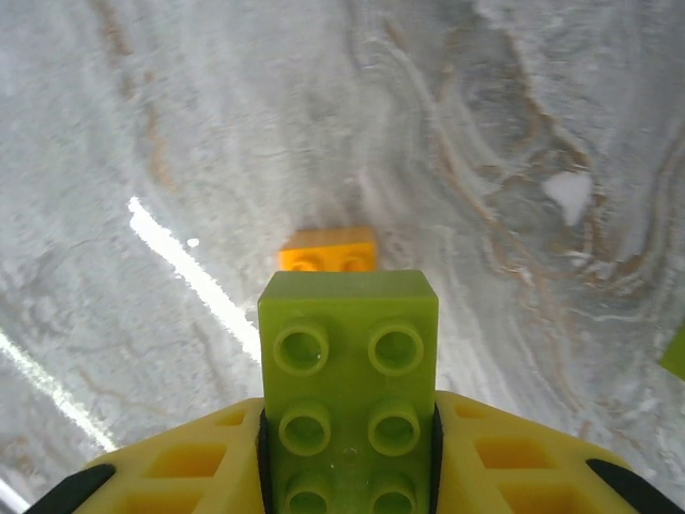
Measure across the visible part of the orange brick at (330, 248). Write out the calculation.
Physical size ≈ 3.2 cm
Endpoints: (282, 248), (376, 248)
Apparent size = 376 - 282 = 94 px
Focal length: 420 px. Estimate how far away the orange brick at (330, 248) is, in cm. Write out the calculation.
Distance = focal length · physical size / apparent size = 420 · 3.2 / 94 = 14.3 cm
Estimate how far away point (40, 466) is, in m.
0.204
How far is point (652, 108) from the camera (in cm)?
16.0
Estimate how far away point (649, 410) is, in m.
0.188
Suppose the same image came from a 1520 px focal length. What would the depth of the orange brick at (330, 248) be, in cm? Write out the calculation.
Distance = focal length · physical size / apparent size = 1520 · 3.2 / 94 = 51.7 cm
